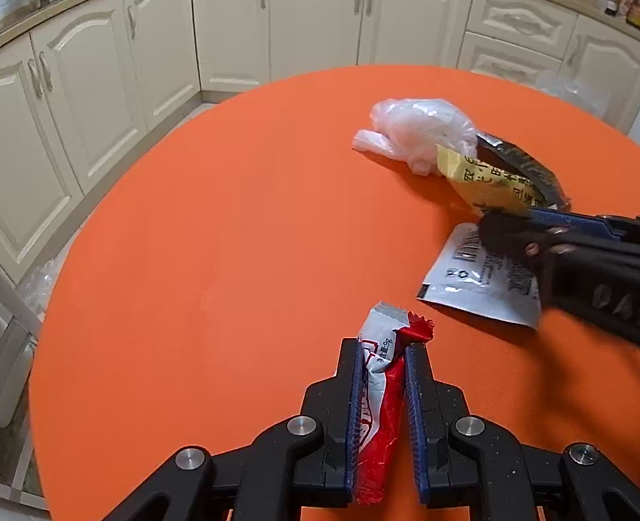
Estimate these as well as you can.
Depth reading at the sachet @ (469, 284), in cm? Looking through the camera, the sachet @ (469, 284) is about 18.3 cm away.
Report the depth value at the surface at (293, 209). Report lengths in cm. Looking through the camera, the surface at (293, 209) is about 23.6 cm away.
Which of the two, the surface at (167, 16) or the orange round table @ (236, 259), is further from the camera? Looking at the surface at (167, 16) and the orange round table @ (236, 259), the one further back is the surface at (167, 16).
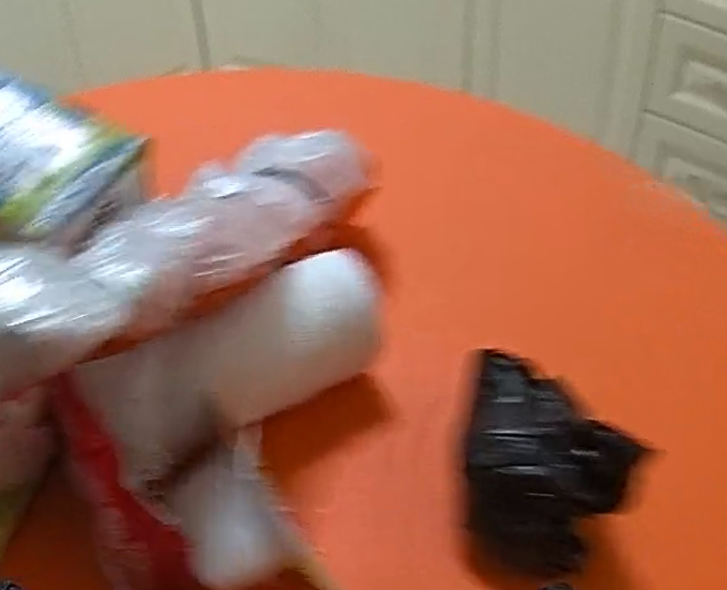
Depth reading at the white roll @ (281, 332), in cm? Looking through the camera, the white roll @ (281, 332) is about 15.1 cm away.
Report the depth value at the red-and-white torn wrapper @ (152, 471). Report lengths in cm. Looking through the camera, the red-and-white torn wrapper @ (152, 471) is about 13.0 cm away.
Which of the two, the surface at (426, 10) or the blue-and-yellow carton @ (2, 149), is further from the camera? Looking at the surface at (426, 10) and the blue-and-yellow carton @ (2, 149), the one further back is the surface at (426, 10).
